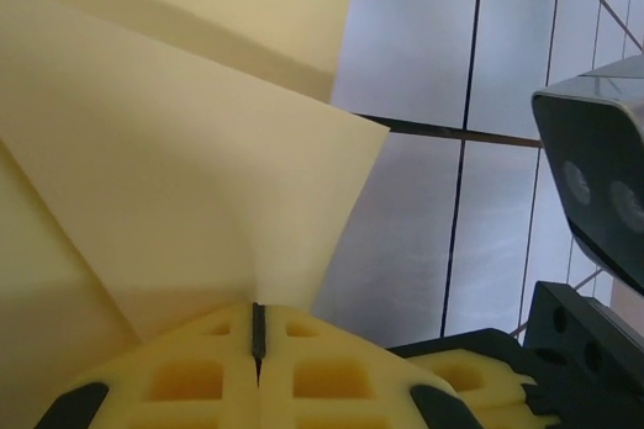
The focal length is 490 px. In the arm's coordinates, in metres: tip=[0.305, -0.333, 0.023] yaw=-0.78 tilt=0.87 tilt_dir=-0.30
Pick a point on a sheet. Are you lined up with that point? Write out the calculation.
Sheet: at (169, 174)
Going straight down, the gripper lands at: (215, 310)
Offset right in the picture ≈ -0.015 m
Offset up in the picture ≈ 0.030 m
Picture right, in the arm's axes = (cos(yaw), sin(yaw)) = (cos(-0.78), sin(-0.78)) = (0.711, -0.703)
Picture up, in the arm's axes = (-sin(yaw), cos(yaw)) = (0.703, 0.711)
Move = offset right · picture right + offset up · picture up = -0.015 · (0.711, -0.703) + 0.030 · (0.703, 0.711) = (0.010, 0.032) m
Target = tip + move = (0.305, -0.333) + (0.010, 0.032) = (0.315, -0.301) m
Length of the move = √(0.010² + 0.032²) = 0.034 m
Lined up (within 0.02 m)? 0.034 ≥ 0.02, so no
